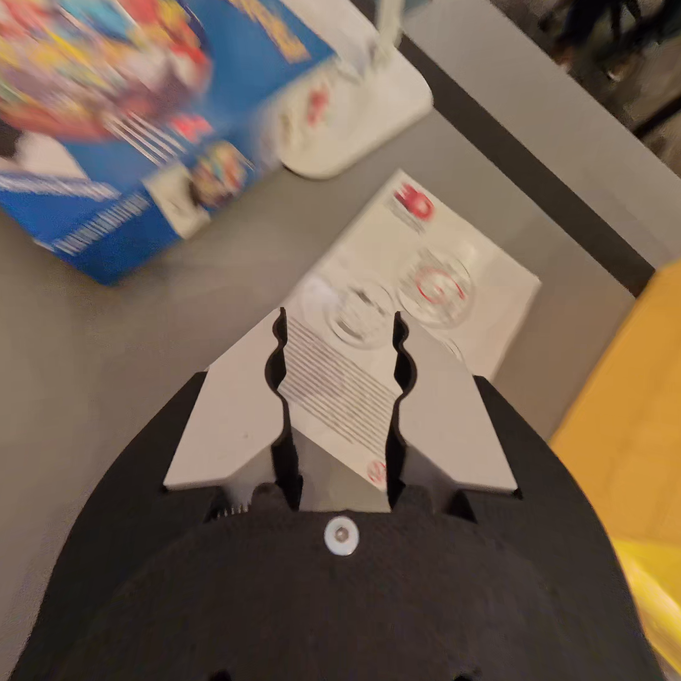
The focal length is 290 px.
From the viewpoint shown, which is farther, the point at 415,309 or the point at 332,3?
the point at 332,3

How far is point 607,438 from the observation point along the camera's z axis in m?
0.171

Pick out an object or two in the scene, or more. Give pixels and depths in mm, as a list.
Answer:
- base plate (368, 121): 234 mm
- box (129, 129): 139 mm
- sheet (424, 265): 217 mm

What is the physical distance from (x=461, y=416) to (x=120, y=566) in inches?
3.08

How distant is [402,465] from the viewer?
73 mm

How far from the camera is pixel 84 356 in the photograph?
156 mm

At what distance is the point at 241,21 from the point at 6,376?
23.4 cm

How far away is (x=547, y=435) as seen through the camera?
206mm

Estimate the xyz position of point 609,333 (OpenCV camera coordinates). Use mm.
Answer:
(227, -6, 241)

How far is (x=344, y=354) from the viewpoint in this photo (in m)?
0.188

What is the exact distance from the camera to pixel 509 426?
0.075 metres

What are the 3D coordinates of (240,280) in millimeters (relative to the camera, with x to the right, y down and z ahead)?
(-65, -39, 184)

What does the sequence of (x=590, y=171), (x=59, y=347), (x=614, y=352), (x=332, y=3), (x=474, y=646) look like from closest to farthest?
1. (x=474, y=646)
2. (x=59, y=347)
3. (x=614, y=352)
4. (x=332, y=3)
5. (x=590, y=171)

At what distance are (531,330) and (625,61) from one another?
7.966ft

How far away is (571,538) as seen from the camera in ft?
0.175

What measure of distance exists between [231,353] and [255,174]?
14.7 centimetres

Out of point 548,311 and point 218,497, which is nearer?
point 218,497

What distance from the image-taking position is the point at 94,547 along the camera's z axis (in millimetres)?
51
